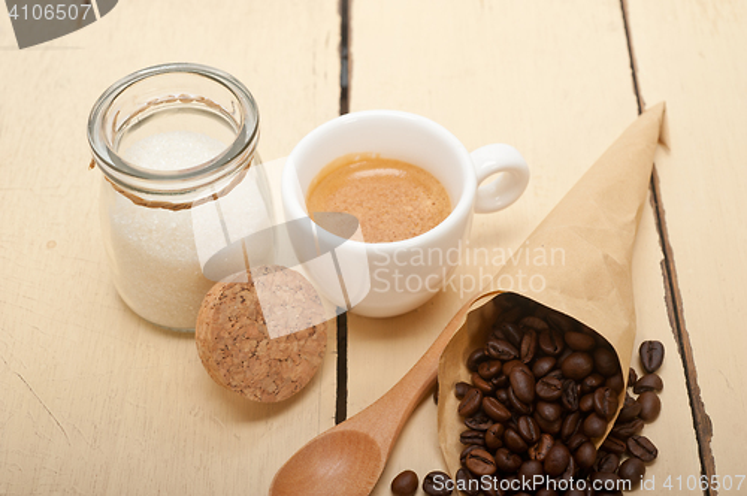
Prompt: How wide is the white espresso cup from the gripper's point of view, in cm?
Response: 7.0

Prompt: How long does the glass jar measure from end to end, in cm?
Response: 9.0

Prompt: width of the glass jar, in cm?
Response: 5.8

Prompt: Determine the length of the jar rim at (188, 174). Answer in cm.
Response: 5.6

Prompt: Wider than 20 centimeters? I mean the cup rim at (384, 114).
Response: no

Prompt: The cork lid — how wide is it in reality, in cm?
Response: 4.7

